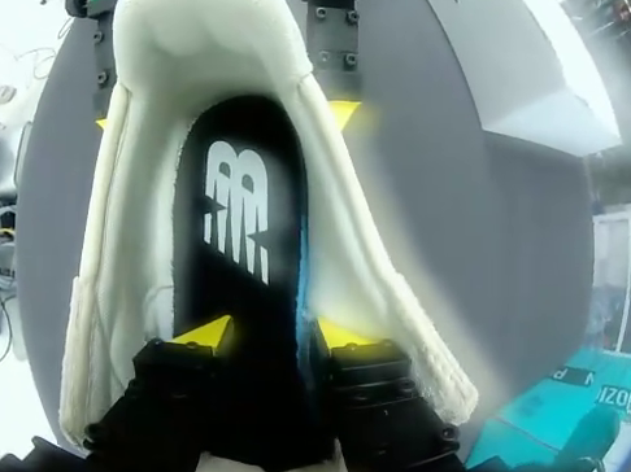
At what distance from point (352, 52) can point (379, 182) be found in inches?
3.40

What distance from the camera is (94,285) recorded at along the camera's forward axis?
6.5 centimetres

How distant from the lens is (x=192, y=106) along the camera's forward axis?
0.319 feet

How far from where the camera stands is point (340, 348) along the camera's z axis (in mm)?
87

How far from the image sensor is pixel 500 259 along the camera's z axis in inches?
7.70

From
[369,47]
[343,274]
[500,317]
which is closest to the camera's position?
[343,274]

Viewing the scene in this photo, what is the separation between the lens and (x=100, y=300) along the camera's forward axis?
6.7cm

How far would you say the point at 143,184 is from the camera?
0.287ft

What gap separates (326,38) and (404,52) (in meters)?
0.134

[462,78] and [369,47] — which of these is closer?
[369,47]

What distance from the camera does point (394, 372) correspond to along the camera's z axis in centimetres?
7.4

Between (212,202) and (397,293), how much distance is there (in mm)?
81

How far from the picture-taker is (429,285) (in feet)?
0.575

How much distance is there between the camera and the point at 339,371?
0.075 m

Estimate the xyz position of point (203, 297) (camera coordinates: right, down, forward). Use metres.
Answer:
(-0.049, 0.028, 0.111)

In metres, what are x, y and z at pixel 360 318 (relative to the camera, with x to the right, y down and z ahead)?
(0.017, 0.030, 0.097)

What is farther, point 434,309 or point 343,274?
point 434,309

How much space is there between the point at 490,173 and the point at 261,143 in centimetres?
19.6

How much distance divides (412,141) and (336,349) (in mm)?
150

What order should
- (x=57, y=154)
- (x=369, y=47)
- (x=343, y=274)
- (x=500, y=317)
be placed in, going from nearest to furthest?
1. (x=343, y=274)
2. (x=57, y=154)
3. (x=369, y=47)
4. (x=500, y=317)

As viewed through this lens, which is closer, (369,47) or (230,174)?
(230,174)

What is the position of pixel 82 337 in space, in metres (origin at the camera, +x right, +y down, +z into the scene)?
(-0.069, 0.034, 0.057)

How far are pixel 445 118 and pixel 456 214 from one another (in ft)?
0.250
